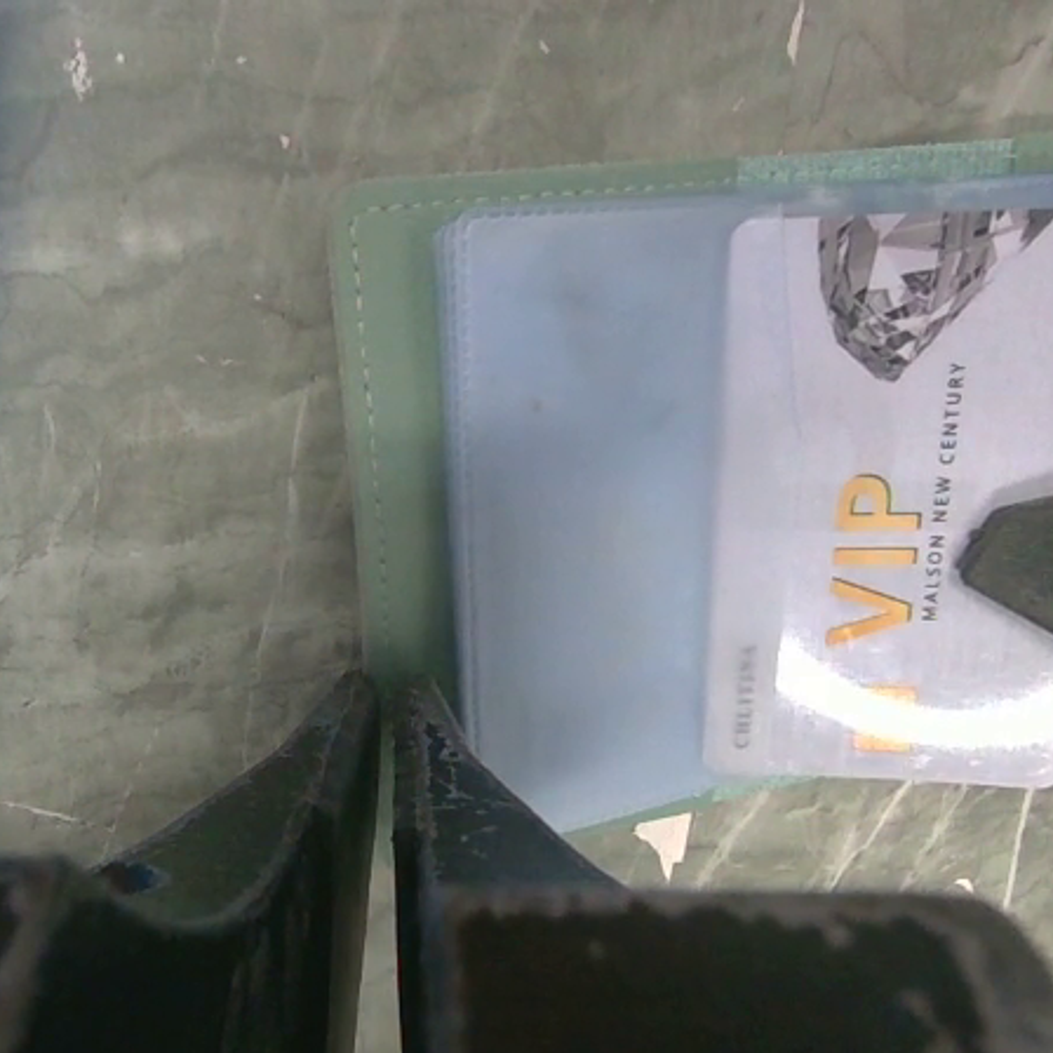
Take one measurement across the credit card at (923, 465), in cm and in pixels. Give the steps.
Actual size ≈ 8.8 cm
Edge pixels: (907, 779), (937, 213)
Size in pixels = √((937 − 907)² + (779 − 213)²) = 567 px
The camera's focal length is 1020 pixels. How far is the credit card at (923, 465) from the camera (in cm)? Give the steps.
Depth = focal length × actual size / size in pixels = 1020 × 8.8 / 567 = 15.8 cm
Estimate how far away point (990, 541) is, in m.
0.144
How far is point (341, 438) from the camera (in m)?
0.139
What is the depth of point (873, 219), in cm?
13.5
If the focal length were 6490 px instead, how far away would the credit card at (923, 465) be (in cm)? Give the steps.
Depth = focal length × actual size / size in pixels = 6490 × 8.8 / 567 = 100.7 cm
